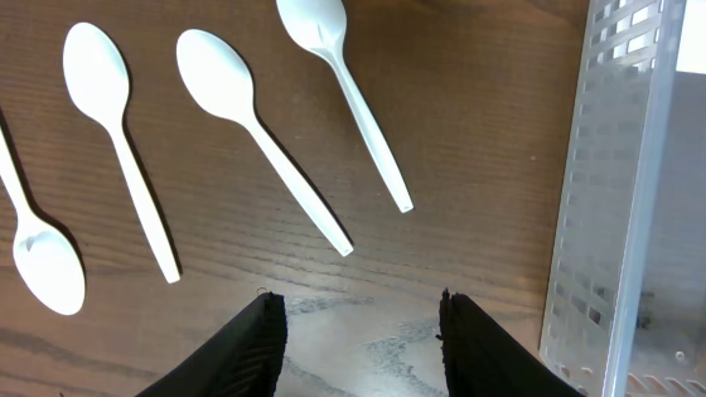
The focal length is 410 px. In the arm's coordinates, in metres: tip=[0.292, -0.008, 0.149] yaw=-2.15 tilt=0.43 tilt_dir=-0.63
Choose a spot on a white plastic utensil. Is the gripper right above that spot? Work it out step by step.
White plastic utensil: at (96, 76)
Going straight down, the gripper lands at: (351, 219)
Gap right in the picture ~ -0.156 m
Gap up in the picture ~ 0.085 m
Picture right, in the arm's axes = (cos(yaw), sin(yaw)) = (cos(-2.15), sin(-2.15)) = (-0.547, -0.837)
Picture up, in the arm's axes = (-sin(yaw), cos(yaw)) = (0.837, -0.547)
Move = gap right * picture right + gap up * picture up = -0.156 * (-0.547, -0.837) + 0.085 * (0.837, -0.547) = (0.156, 0.084) m
New position = tip + move = (0.292, -0.008) + (0.156, 0.084) = (0.448, 0.076) m
Distance to move = sqrt(0.156**2 + 0.084**2) = 0.177 m
Lined up (within 0.02 m)? 0.177 >= 0.02, so no
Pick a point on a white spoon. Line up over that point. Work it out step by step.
White spoon: at (217, 77)
Going straight down, the gripper lands at: (351, 219)
Gap right in the picture ~ -0.082 m
Gap up in the picture ~ 0.085 m
Picture right, in the arm's axes = (cos(yaw), sin(yaw)) = (cos(-2.15), sin(-2.15)) = (-0.547, -0.837)
Picture up, in the arm's axes = (-sin(yaw), cos(yaw)) = (0.837, -0.547)
Move = gap right * picture right + gap up * picture up = -0.082 * (-0.547, -0.837) + 0.085 * (0.837, -0.547) = (0.116, 0.022) m
New position = tip + move = (0.292, -0.008) + (0.116, 0.022) = (0.408, 0.014) m
Distance to move = sqrt(0.116**2 + 0.022**2) = 0.118 m
Lined up before moving (within 0.02 m)? 0.118 >= 0.02, so no
